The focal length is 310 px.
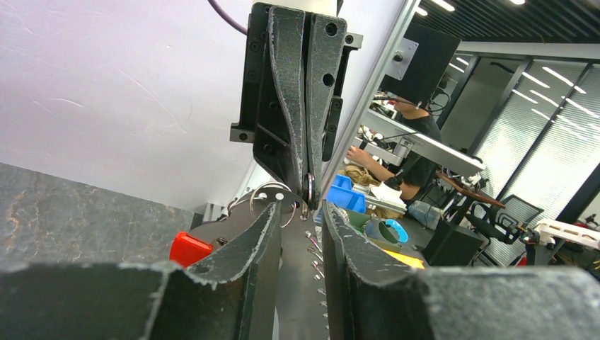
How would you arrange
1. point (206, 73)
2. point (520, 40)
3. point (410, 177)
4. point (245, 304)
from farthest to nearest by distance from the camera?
point (520, 40) > point (410, 177) > point (206, 73) > point (245, 304)

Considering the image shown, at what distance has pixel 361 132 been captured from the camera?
1038 mm

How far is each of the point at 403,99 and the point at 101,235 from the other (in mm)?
912

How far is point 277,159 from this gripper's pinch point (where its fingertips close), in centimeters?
7.0

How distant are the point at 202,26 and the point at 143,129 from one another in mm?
286

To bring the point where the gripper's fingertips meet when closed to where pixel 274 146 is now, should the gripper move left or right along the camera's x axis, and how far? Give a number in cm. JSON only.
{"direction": "left", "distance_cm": 1.9}

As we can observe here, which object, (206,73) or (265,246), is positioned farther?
(206,73)

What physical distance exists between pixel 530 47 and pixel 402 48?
447.1cm

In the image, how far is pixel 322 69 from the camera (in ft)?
0.623

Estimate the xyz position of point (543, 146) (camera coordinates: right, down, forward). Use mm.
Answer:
(3013, -308, 3827)

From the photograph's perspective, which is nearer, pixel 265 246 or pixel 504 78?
pixel 265 246

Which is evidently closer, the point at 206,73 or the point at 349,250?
the point at 349,250

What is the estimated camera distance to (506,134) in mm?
4166

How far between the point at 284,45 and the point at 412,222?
13.344 feet

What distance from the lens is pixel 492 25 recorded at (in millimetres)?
4238

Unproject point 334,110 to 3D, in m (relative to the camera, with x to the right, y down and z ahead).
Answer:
(0.022, -0.045, 0.227)

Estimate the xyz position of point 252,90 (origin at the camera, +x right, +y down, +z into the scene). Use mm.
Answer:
(-37, -56, 214)

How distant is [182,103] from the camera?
743mm

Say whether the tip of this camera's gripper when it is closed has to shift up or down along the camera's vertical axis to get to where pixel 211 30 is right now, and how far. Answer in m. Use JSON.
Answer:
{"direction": "up", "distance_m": 0.339}

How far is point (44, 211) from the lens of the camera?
0.594 meters

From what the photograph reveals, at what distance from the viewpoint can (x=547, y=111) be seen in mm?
3898

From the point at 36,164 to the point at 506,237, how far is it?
13.173 feet

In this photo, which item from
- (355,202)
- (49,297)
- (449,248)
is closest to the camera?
(49,297)

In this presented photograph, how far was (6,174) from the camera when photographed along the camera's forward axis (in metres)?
0.644

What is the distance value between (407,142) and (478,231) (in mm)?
3071

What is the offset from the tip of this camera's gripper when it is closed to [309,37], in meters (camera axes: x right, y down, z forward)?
(0.005, -0.102, 0.042)

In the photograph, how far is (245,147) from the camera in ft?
2.664
